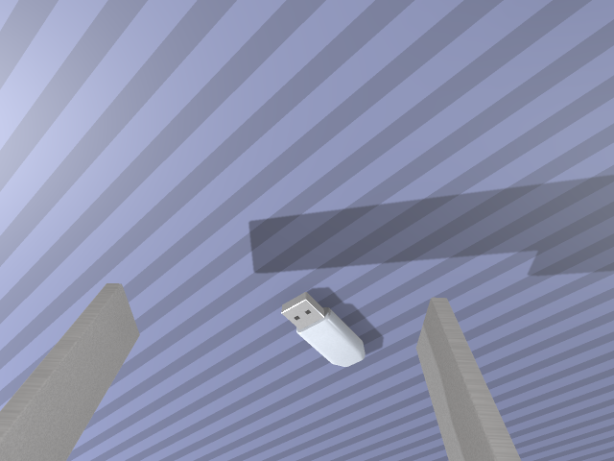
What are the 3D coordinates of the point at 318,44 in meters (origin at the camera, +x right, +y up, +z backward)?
(0.003, 0.047, -0.084)

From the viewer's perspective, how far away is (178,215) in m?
0.111

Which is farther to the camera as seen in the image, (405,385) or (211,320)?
(405,385)

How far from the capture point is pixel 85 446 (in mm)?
193

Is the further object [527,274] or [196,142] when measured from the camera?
[527,274]

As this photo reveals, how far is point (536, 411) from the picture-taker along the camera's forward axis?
17.5cm

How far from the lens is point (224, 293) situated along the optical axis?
12.9cm

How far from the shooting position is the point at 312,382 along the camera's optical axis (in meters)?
0.161

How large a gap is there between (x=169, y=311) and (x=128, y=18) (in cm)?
10.1

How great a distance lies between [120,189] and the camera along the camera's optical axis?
105 mm

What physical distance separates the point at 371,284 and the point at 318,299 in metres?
0.022

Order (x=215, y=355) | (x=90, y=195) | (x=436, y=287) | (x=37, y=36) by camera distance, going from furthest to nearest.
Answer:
(x=215, y=355) > (x=436, y=287) > (x=90, y=195) > (x=37, y=36)

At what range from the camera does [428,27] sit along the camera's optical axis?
0.082 m

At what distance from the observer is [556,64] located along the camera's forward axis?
8.7 cm

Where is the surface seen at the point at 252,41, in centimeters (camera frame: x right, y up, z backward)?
(-1.4, 4.7, -8.4)

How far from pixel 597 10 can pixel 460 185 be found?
0.168 feet

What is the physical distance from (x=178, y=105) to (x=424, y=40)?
0.219 ft

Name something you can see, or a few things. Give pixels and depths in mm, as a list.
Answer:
- plug (324, 330): 130 mm
